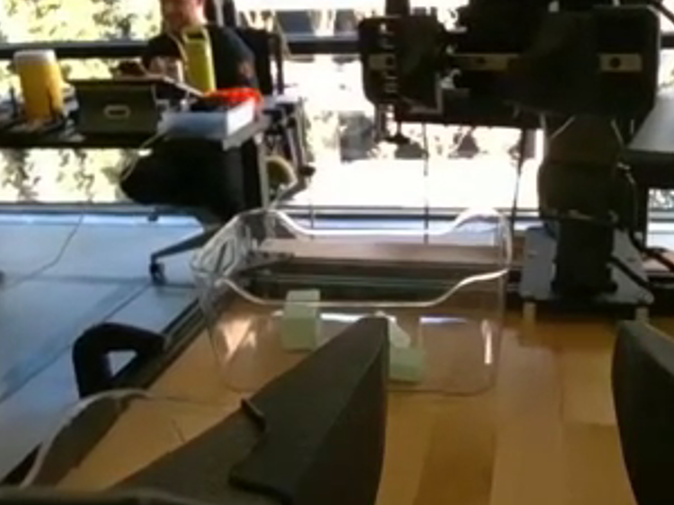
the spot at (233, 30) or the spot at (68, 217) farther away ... the spot at (68, 217)
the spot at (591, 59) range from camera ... 0.4m
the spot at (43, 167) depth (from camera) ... 3.7m
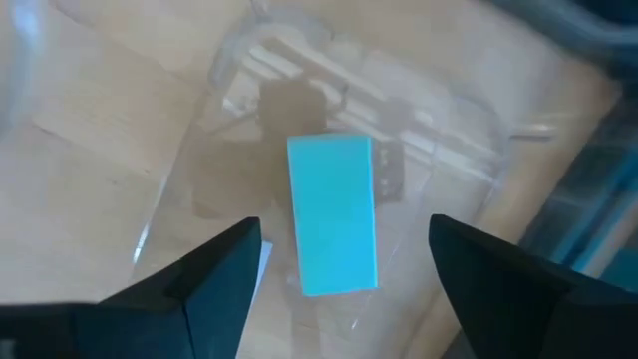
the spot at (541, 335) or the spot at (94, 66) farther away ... the spot at (94, 66)
